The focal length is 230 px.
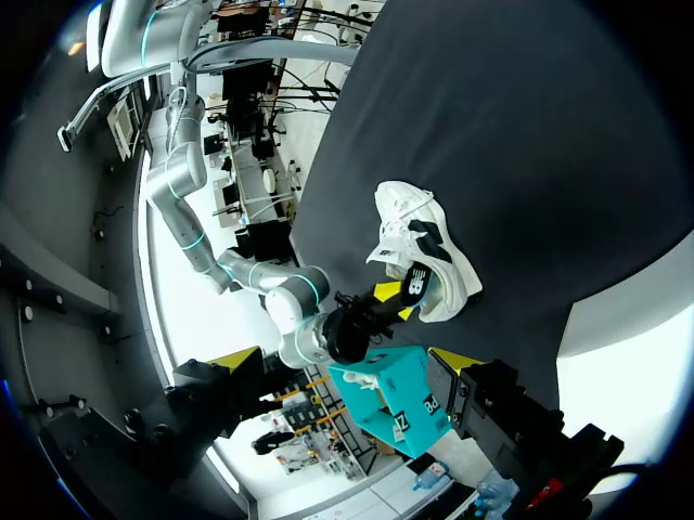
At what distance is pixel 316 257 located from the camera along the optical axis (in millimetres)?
989

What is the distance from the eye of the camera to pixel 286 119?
2684 mm

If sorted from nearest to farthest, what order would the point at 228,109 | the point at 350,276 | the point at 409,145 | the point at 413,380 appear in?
the point at 409,145 < the point at 413,380 < the point at 350,276 < the point at 228,109

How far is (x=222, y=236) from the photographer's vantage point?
11.017ft

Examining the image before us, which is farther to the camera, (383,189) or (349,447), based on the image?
(349,447)

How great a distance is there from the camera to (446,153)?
1.091ft

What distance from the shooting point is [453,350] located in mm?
446

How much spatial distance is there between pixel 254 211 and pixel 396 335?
137.54 inches

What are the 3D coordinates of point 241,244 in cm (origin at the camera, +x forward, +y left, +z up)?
(223.3, 109.1, 22.5)

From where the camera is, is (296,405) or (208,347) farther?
(208,347)

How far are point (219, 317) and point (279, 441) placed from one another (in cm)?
192.7

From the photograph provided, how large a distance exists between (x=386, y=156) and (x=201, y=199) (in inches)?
160.43

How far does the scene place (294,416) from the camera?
2.400 metres

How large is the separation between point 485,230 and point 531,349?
22.5cm

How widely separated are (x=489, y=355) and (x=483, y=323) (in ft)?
0.245

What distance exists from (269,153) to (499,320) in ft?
13.057

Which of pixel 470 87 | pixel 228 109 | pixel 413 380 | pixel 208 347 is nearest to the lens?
pixel 470 87

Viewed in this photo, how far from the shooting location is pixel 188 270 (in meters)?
2.985

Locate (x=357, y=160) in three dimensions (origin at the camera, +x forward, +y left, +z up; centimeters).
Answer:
(54.6, -3.2, 26.9)

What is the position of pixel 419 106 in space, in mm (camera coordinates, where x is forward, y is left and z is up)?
(334, -138, 295)

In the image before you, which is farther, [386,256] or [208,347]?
[208,347]

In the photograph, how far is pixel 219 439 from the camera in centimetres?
228.2

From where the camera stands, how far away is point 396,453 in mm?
2550
